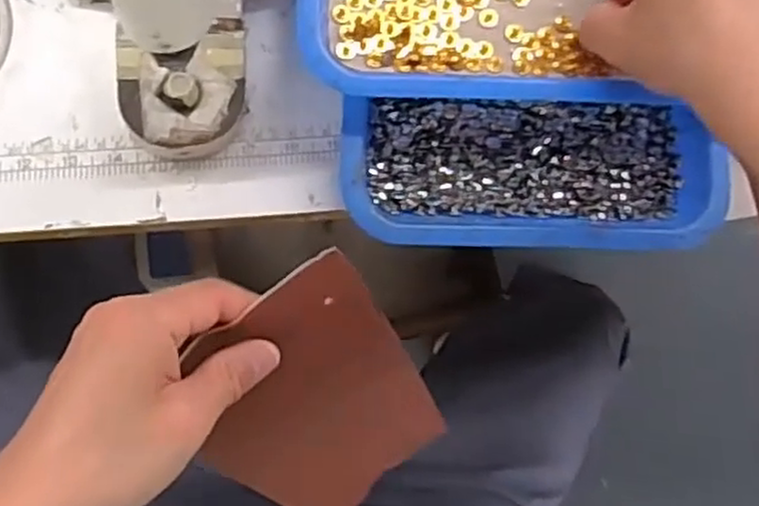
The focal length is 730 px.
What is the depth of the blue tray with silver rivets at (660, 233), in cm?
42.0
